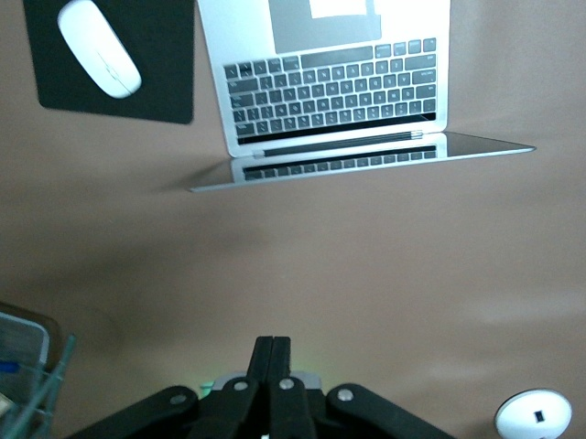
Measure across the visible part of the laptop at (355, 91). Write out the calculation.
Physical size ≈ 30.4 cm
Endpoints: (216, 91), (447, 91)
Size in pixels = 447 - 216 = 231 px
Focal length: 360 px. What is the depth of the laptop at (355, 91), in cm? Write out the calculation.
Depth = focal length * physical size / size in pixels = 360 * 30.4 / 231 = 47.4 cm
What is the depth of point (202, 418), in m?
0.096
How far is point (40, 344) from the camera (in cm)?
56.4
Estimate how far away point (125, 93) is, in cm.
45.7
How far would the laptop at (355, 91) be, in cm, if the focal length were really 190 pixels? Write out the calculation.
Depth = focal length * physical size / size in pixels = 190 * 30.4 / 231 = 25.0 cm
